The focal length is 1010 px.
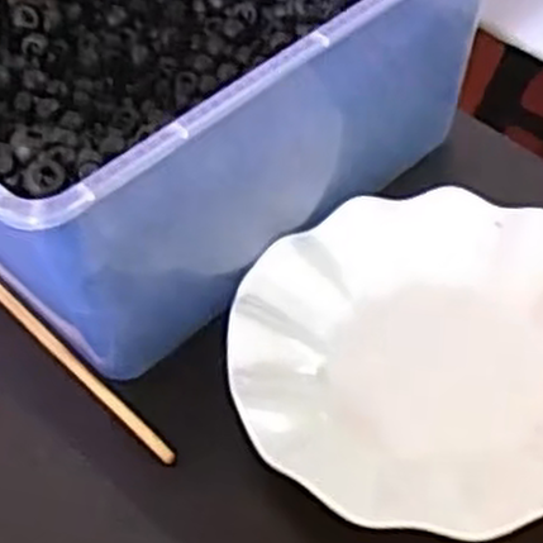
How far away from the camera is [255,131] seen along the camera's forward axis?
0.429m

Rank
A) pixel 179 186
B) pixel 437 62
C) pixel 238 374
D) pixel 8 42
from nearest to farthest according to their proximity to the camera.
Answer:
pixel 179 186, pixel 238 374, pixel 437 62, pixel 8 42

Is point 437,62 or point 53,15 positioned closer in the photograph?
point 437,62

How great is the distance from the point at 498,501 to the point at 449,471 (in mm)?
24

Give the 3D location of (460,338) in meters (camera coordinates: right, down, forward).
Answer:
(0.088, 0.031, 0.473)

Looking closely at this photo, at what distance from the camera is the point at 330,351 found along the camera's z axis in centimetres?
47.5

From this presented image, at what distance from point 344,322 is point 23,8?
28.3cm

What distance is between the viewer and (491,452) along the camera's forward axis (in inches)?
16.89

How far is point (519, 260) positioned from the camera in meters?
0.489

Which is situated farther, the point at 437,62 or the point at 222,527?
the point at 437,62

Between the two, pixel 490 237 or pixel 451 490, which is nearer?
pixel 451 490

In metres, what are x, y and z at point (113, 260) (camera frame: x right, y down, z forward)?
(-0.065, -0.005, 0.416)

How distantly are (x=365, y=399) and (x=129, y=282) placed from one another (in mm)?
119

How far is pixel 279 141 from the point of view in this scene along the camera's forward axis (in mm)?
448

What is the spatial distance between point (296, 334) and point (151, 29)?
240mm

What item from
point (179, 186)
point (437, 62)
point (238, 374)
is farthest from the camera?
point (437, 62)

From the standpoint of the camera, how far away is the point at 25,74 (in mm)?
559

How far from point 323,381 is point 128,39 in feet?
0.869

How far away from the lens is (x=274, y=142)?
446mm

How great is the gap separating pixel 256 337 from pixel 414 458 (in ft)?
0.306

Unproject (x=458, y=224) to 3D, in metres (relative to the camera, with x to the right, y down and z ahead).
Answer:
(0.095, -0.024, 0.507)

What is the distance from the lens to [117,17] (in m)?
0.614

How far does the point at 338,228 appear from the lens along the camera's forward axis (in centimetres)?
51.3
